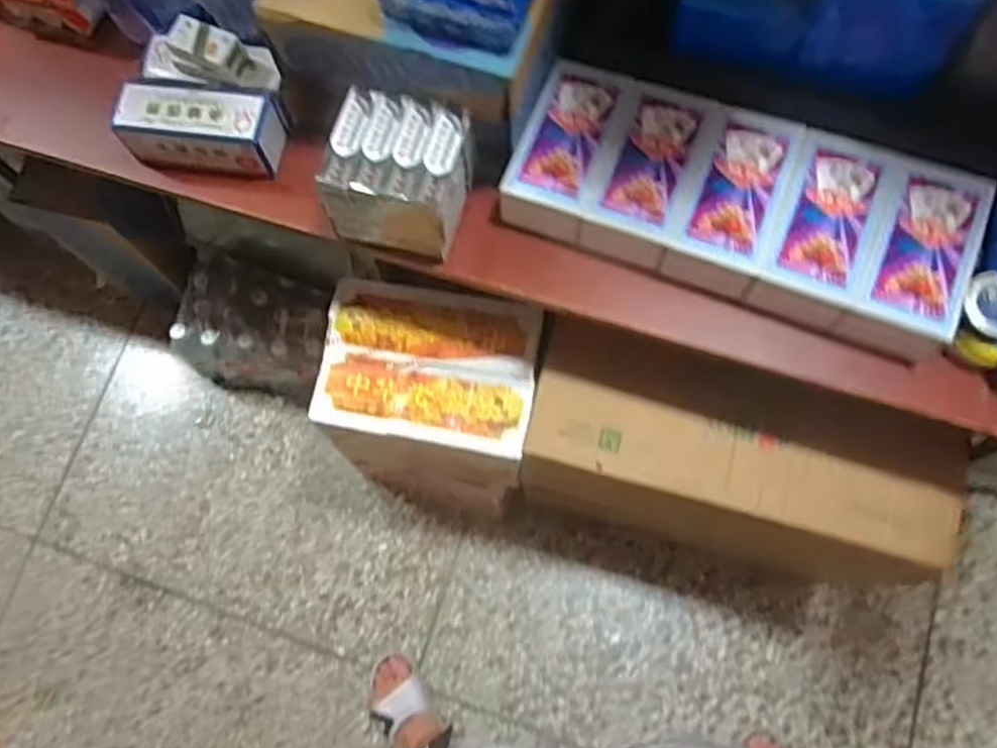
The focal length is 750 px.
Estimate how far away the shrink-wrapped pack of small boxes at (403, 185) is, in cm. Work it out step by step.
Edges: (410, 97), (373, 247)
Actual size ≈ 17.9 cm
Apparent size = √((410 - 373)² + (247 - 97)²) = 154 px
Distance = focal length · actual size / apparent size = 750 · 17.9 / 154 = 87.2 cm
